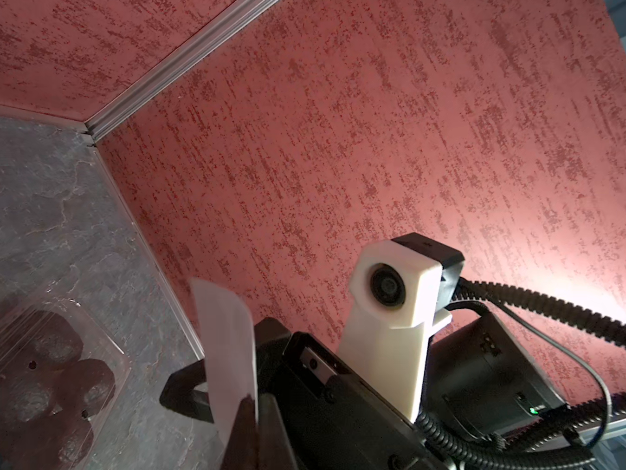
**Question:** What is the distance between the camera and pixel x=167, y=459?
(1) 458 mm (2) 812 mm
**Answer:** 1

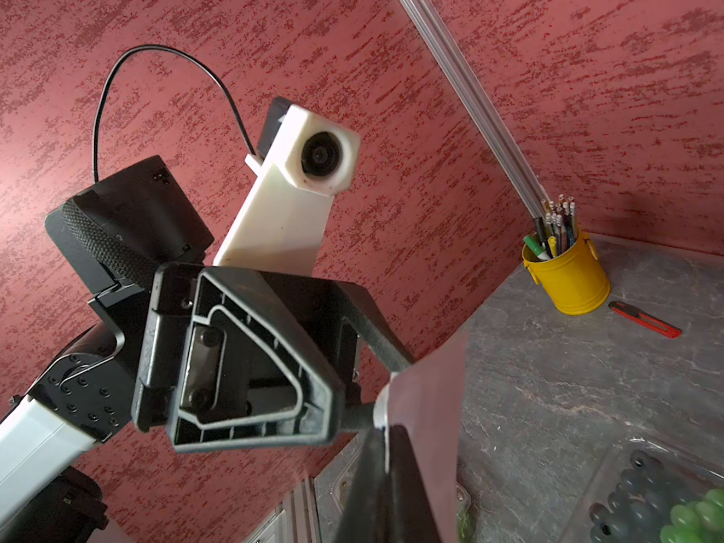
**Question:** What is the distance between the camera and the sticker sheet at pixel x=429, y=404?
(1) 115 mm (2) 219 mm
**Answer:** 1

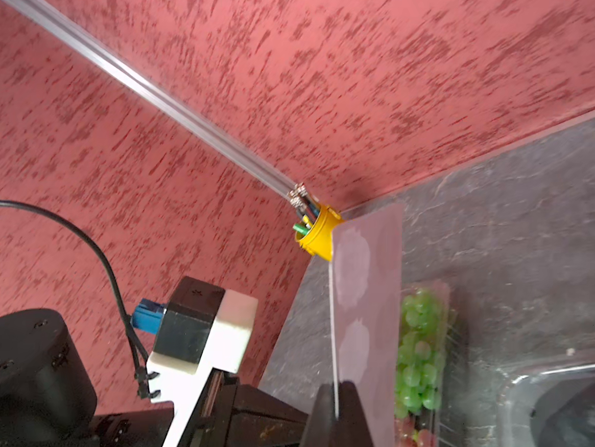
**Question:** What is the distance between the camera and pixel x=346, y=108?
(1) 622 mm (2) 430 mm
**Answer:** 1

